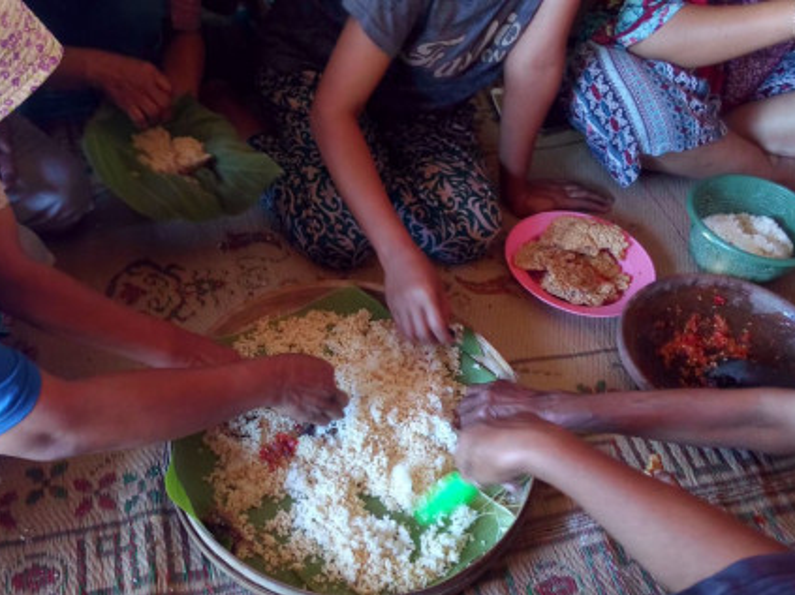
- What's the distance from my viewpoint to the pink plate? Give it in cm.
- Approximately 144 centimetres.
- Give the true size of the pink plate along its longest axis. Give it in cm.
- Approximately 23 centimetres.
